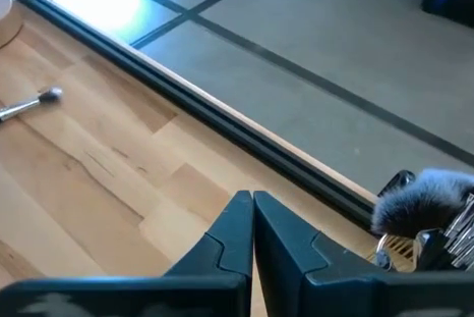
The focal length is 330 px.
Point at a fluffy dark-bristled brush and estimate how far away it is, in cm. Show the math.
Pixel: (418, 208)
Edge pixels: (417, 177), (440, 227)
Apparent size = sqrt((440 - 417)**2 + (227 - 177)**2) = 55 px
Real size ~ 3.0 cm
Depth = focal length * real size / apparent size = 330 * 3.0 / 55 = 18.0 cm
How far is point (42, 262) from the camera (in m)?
0.287
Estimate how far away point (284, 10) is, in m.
2.071
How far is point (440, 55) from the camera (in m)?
1.851
